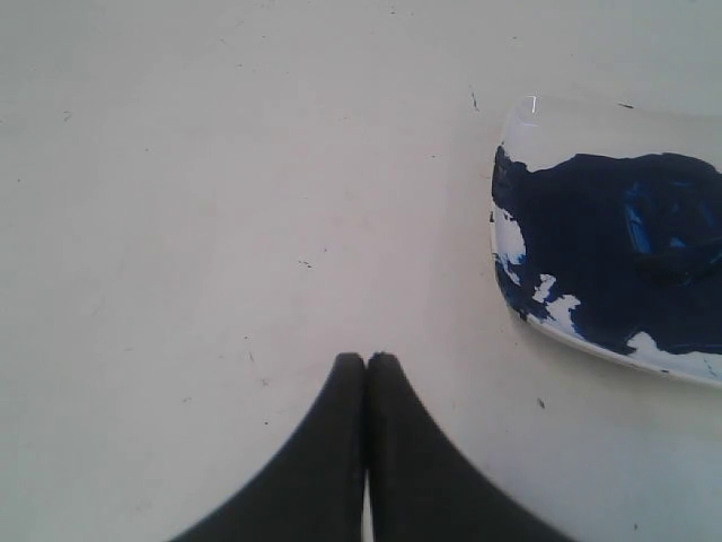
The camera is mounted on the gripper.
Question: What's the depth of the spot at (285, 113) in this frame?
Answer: Approximately 434mm.

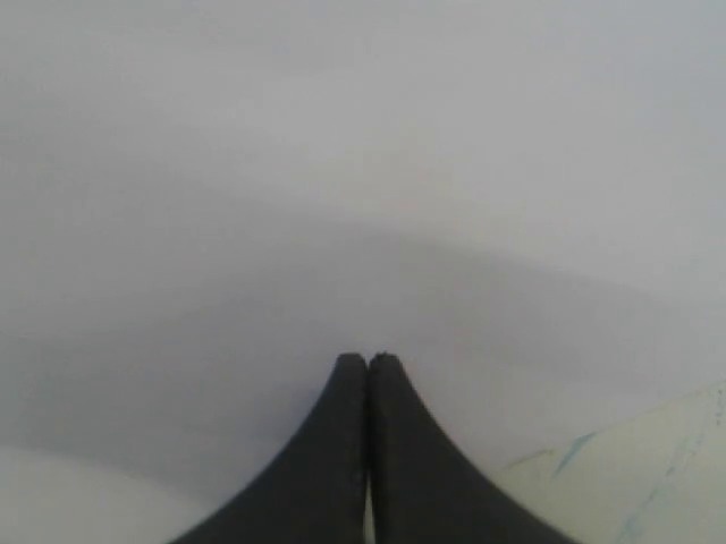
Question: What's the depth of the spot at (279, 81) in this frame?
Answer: Approximately 155mm.

